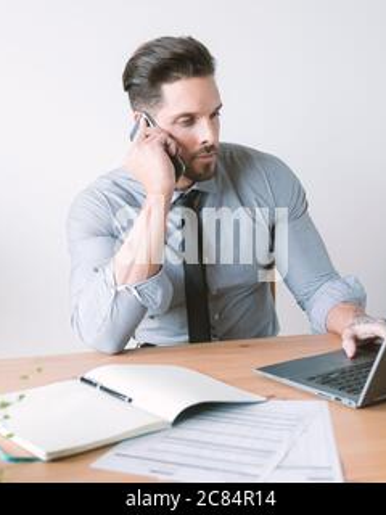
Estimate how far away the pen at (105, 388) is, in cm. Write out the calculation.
Edge pixels: (80, 377), (132, 401)
Actual size across the view ≈ 8.5 cm
Size in the image = sqrt((132 - 80)^2 + (401 - 377)^2) = 57 px
Focal length ≈ 760 px
Depth = focal length * actual size / size in the image = 760 * 8.5 / 57 = 113.3 cm
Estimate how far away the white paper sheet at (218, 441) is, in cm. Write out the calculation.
Edge pixels: (92, 463), (340, 463)
Actual size across the view ≈ 30.0 cm
Size in the image = 340 - 92 = 248 px
Depth = focal length * actual size / size in the image = 760 * 30.0 / 248 = 91.9 cm
